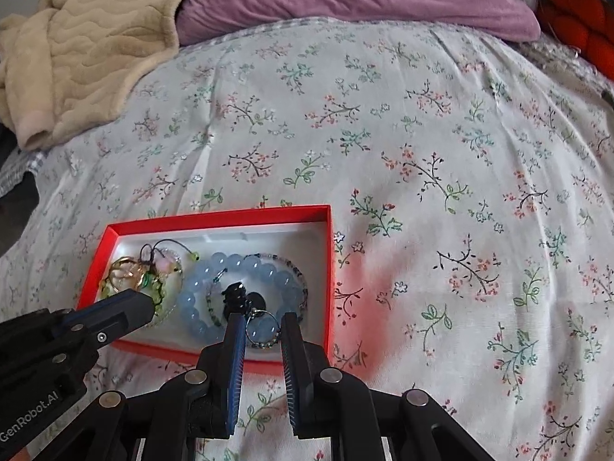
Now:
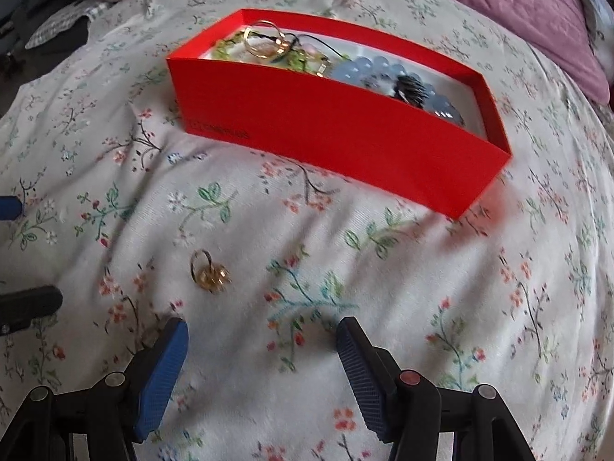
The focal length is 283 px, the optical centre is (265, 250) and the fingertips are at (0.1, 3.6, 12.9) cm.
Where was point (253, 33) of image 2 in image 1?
[121, 261]
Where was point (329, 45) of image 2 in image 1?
[182, 244]
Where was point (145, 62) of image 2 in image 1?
[76, 264]
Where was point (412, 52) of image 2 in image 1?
[254, 215]
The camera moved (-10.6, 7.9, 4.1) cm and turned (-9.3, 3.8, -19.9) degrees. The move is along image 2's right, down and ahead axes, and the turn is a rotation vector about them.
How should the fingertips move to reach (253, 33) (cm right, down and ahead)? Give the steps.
In image 1: (121, 261)
Lens distortion: too large to triangulate
Depth ≈ 14.6 cm
Right of the camera ≈ -0.8 cm
Down from the camera ≈ -14.3 cm
From the fingertips = (right, down, depth) - fingertips = (-0.8, -14.3, 14.6) - (0.1, 3.6, 12.9) = (-0.9, -17.9, 1.7) cm
Would the fingertips close on that exact spot? no
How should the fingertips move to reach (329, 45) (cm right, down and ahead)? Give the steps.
In image 1: (182, 244)
Lens distortion: too large to triangulate
Depth ≈ 15.2 cm
Right of the camera ≈ 4.3 cm
Down from the camera ≈ -13.9 cm
From the fingertips = (right, down, depth) - fingertips = (4.3, -13.9, 15.2) - (0.1, 3.6, 12.9) = (4.2, -17.5, 2.3) cm
Would the fingertips close on that exact spot? no
